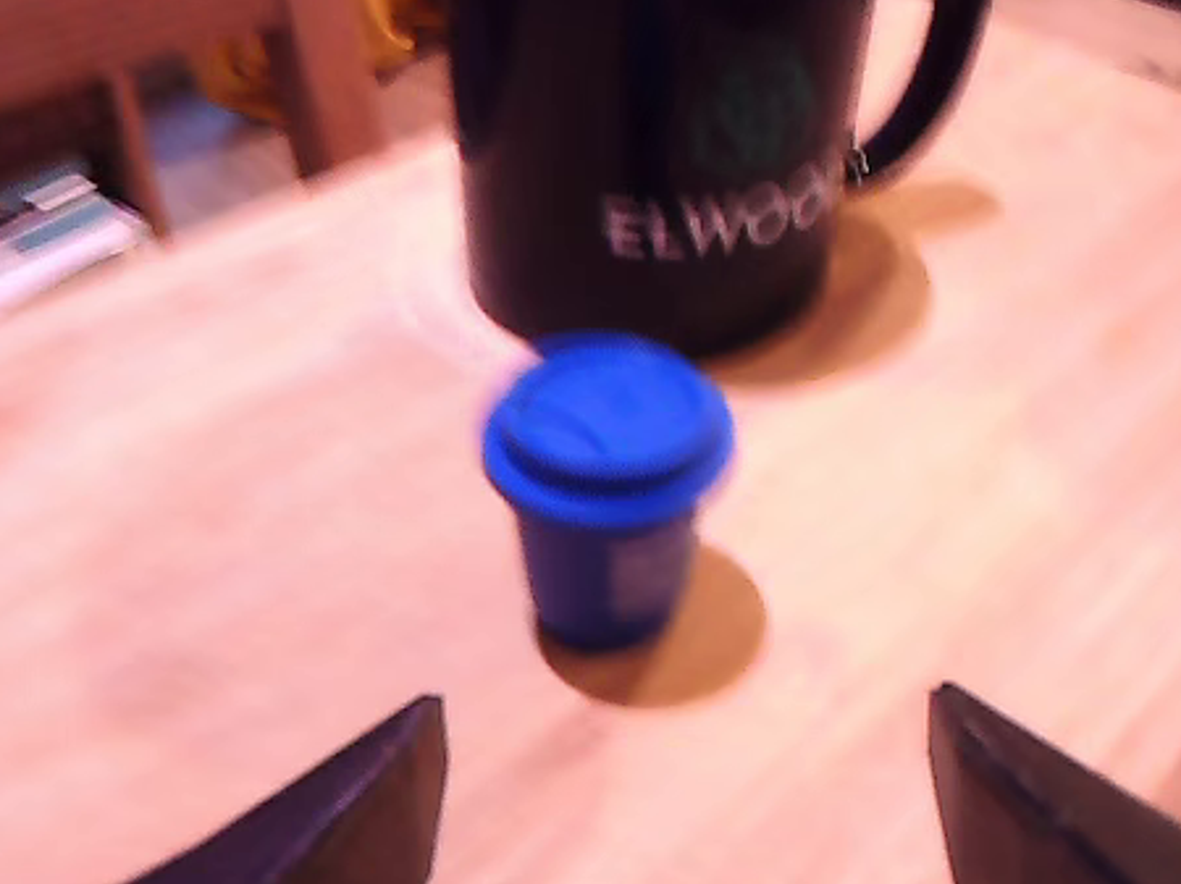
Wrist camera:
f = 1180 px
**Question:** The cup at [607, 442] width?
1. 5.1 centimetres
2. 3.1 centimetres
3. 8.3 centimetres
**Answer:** 2

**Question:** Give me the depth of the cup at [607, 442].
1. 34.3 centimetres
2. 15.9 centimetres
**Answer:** 2

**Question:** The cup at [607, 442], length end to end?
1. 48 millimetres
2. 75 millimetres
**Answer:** 1

